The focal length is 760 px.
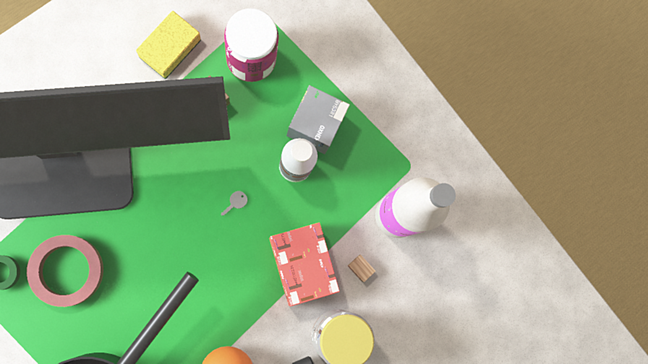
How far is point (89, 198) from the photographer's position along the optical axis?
120.7 centimetres

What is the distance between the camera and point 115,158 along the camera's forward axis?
1219 mm

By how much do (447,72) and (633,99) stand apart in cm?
51.1

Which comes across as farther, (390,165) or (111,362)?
(390,165)

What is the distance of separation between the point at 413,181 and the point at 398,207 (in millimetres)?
42

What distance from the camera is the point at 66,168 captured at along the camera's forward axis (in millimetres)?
1210

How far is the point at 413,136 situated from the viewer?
50.55 inches

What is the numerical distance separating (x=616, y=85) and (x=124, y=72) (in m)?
1.36

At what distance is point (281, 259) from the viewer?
1178mm

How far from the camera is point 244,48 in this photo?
44.65 inches

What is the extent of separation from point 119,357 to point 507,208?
67.3 cm

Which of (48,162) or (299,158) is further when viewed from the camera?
(48,162)

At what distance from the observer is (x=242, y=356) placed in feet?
3.78

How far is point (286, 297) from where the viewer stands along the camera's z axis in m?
1.20

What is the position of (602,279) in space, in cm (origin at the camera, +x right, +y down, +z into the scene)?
(71.9, 25.1, 196.9)

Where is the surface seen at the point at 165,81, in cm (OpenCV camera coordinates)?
(-17.0, -10.8, 81.9)

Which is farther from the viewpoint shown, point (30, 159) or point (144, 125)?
point (30, 159)

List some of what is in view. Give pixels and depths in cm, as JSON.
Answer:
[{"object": "box", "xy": [317, 118], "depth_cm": 119.3}, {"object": "jar", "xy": [251, 45], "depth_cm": 113.6}, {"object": "key", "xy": [236, 201], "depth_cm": 123.6}]
